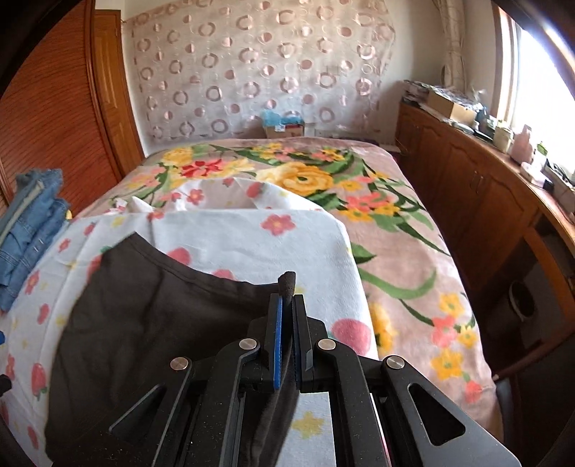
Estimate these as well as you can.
[request] Estimate the camera's range to the point at (245, 371). Use meters. Leave out the unit.
[reply] 0.07
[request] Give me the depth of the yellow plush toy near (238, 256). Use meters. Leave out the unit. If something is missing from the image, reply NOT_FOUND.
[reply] NOT_FOUND
[request] what depth is the floral blanket near (323, 179) at
Use meters. Leave out the unit. If something is missing from the image, reply NOT_FOUND.
[reply] 0.92
